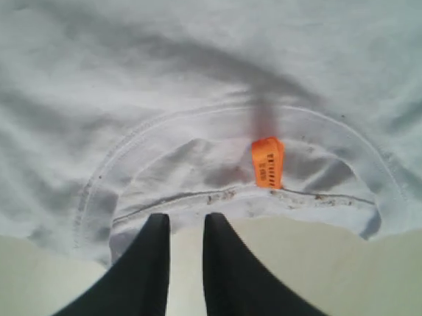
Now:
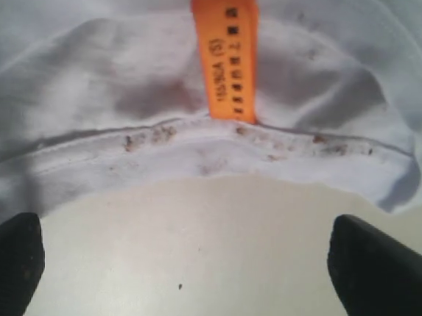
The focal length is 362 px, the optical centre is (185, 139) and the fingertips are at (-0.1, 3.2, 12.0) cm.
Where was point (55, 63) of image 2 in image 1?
[174, 161]
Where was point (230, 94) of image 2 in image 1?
[268, 178]
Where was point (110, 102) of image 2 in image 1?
[201, 179]
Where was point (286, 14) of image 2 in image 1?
[295, 136]
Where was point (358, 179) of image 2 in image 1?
[344, 219]
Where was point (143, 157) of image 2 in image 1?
[216, 207]
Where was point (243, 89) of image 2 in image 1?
[274, 176]
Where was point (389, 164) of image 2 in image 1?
[363, 210]
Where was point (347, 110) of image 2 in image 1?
[333, 180]
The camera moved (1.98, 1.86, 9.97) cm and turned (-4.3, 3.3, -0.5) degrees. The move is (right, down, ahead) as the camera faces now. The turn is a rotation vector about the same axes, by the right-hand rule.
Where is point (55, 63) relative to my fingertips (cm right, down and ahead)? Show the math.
In image 1: (174, 161)
Lens distortion: small
Corrected for the turn = (174, 161) rotated by (4.3, -3.3, 0.5) degrees = (153, 134)
Parallax in x = 153 − 55 = 98 px
Pixels from centre = 153 − 185 = -32 px
Depth = (focal length × move right − pixels from centre × move ahead) ÷ parallax = (362 × 1.98 − (-32) × 9.97) ÷ 98 = (716.76 − (-319.04)) ÷ 98 = 1035.8 ÷ 98 = 10.6 cm
Right of the camera = (x − centre x) × depth ÷ focal length = (55 − 185) × 10.6 ÷ 362 = -3.8 cm
Down from the camera = (y − centre y) × depth ÷ focal length = (63 − 139) × 10.6 ÷ 362 = -2.2 cm
From the fingertips = (right, down, depth) − fingertips = (-3.8, -2.2, 10.6) − (-0.1, 3.2, 12.0) = (-3.7, -5.4, -1.4) cm
Between the fingers? no
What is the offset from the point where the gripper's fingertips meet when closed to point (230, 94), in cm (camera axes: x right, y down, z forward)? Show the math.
In image 1: (268, 178)
Lens distortion: small
Corrected for the turn = (268, 178) rotated by (4.3, -3.3, 0.5) degrees = (246, 151)
Parallax in y = 151 − 94 = 57 px
Pixels from centre = 151 − 139 = 12 px
Depth = (focal length × move down − pixels from centre × move ahead) ÷ parallax = (362 × 1.86 − 12 × 9.97) ÷ 57 = (673.32 − 119.64) ÷ 57 = 553.68 ÷ 57 = 9.7 cm
Right of the camera = (x − centre x) × depth ÷ focal length = (230 − 185) × 9.7 ÷ 362 = 1.2 cm
Down from the camera = (y − centre y) × depth ÷ focal length = (94 − 139) × 9.7 ÷ 362 = -1.2 cm
From the fingertips = (right, down, depth) − fingertips = (1.2, -1.2, 9.7) − (-0.1, 3.2, 12.0) = (1.3, -4.4, -2.3) cm
Between the fingers? no
